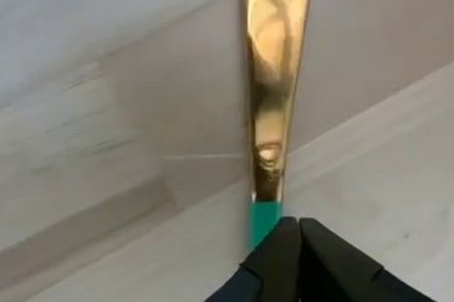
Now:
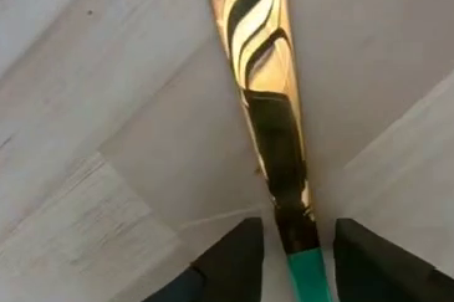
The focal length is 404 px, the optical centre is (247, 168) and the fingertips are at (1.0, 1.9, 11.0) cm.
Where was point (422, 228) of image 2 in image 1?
[356, 200]
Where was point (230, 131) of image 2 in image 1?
[225, 85]
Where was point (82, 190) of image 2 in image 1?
[69, 97]
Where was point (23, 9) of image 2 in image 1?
out of view
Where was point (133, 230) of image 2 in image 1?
[114, 151]
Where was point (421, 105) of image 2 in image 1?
[388, 101]
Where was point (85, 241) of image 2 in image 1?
[57, 151]
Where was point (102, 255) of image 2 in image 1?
[73, 169]
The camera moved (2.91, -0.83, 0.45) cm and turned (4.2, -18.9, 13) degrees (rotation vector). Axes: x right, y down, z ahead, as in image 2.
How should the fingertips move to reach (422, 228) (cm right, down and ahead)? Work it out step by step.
Same point in image 1: (356, 200)
Lens distortion: small
Corrected for the turn = (356, 200) rotated by (-4.2, 18.9, -13) degrees = (529, 191)
Shift in x = 529 − 422 = 107 px
Pixels from centre = 529 − 247 = 282 px
Depth = (focal length × move right − pixels from centre × move ahead) / shift = (404 × 2.91 − 282 × 0.45) / 107 = (1175.64 − 126.9) / 107 = 1048.74 / 107 = 9.8 cm
Right of the camera = (x − centre x) × depth / focal length = (422 − 247) × 9.8 / 404 = 4.2 cm
Down from the camera = (y − centre y) × depth / focal length = (228 − 168) × 9.8 / 404 = 1.5 cm
From the fingertips = (right, down, depth) − fingertips = (4.2, 1.5, 9.8) − (1.0, 1.9, 11.0) = (3.2, -0.4, -1.2) cm
Between the fingers? maybe
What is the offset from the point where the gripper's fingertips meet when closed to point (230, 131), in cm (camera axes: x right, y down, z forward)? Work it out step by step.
Same point in image 1: (225, 85)
Lens distortion: small
Corrected for the turn = (225, 85) rotated by (-4.2, 18.9, -13) degrees = (344, 105)
Shift in x = 344 − 230 = 114 px
Pixels from centre = 344 − 247 = 97 px
Depth = (focal length × move right − pixels from centre × move ahead) / shift = (404 × 2.91 − 97 × 0.45) / 114 = (1175.64 − 43.65) / 114 = 1131.99 / 114 = 9.9 cm
Right of the camera = (x − centre x) × depth / focal length = (230 − 247) × 9.9 / 404 = -0.4 cm
Down from the camera = (y − centre y) × depth / focal length = (131 − 168) × 9.9 / 404 = -0.9 cm
From the fingertips = (right, down, depth) − fingertips = (-0.4, -0.9, 9.9) − (1.0, 1.9, 11.0) = (-1.4, -2.8, -1.1) cm
Between the fingers? no
